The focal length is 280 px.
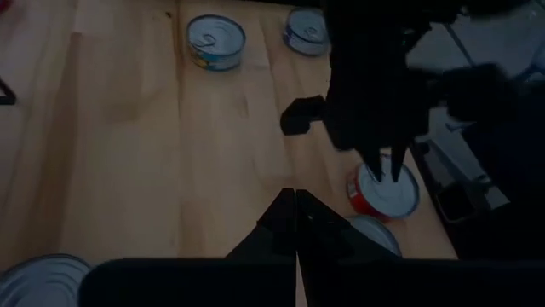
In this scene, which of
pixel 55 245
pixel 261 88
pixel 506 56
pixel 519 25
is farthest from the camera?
pixel 519 25

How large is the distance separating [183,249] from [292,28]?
368 millimetres

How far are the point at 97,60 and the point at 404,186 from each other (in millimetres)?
438

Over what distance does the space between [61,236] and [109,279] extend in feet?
0.968

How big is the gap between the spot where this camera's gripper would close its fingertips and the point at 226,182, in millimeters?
227

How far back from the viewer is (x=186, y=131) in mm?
346

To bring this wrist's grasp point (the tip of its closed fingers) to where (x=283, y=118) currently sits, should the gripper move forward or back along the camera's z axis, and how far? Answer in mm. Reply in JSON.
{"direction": "forward", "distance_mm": 160}

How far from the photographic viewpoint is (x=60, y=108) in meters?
0.322

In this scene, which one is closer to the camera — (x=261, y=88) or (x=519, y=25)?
(x=261, y=88)

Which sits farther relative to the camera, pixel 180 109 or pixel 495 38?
pixel 495 38

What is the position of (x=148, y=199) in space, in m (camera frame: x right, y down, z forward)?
(-0.136, 0.046, 0.296)

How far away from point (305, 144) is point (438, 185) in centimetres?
19.6

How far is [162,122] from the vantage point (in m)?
0.345

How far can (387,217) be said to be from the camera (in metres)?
0.332

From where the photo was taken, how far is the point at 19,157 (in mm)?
285

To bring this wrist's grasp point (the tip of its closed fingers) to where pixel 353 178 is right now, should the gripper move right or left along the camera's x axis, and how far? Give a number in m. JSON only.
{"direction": "right", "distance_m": 0.092}

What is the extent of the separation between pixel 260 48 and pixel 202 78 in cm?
11.9

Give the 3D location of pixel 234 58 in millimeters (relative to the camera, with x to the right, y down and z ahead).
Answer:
(-58, -142, 400)

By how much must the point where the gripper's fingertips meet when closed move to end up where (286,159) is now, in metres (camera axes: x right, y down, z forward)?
(0.006, -0.014, 0.251)

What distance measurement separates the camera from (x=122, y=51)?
383 mm

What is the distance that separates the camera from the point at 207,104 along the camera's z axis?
37.4cm

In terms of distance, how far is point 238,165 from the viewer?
34.0cm

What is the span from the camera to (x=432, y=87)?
8.14 inches

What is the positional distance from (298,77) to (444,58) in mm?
2258

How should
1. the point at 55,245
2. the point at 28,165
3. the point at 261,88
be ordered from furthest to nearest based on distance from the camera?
the point at 261,88
the point at 28,165
the point at 55,245

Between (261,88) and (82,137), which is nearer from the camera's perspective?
(82,137)

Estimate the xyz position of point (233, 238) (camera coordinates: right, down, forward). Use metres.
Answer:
(-0.044, 0.088, 0.297)
